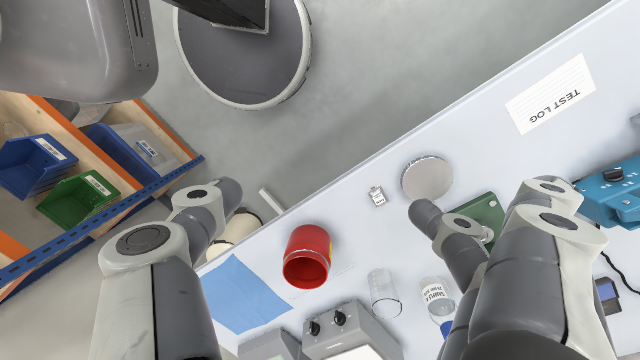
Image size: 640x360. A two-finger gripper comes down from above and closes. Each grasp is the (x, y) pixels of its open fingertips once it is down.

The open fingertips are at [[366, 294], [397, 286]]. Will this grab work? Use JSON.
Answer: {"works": true}

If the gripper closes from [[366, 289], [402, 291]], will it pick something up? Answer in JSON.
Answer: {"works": true}

